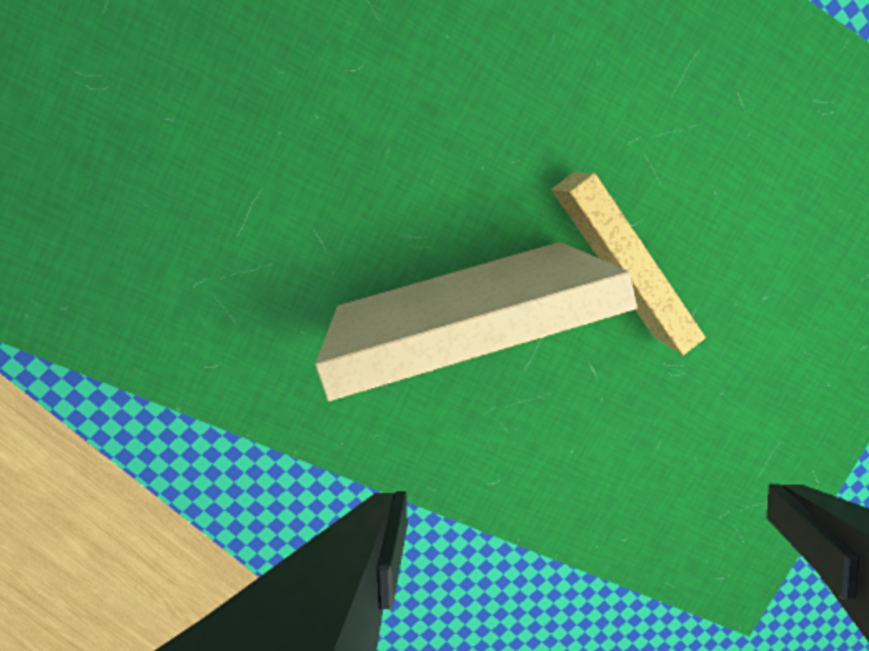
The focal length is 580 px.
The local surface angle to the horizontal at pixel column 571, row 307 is 0°.
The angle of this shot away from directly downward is 16°.
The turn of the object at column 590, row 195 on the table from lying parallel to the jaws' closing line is 54°.
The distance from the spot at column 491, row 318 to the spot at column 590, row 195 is 11.6 centimetres.
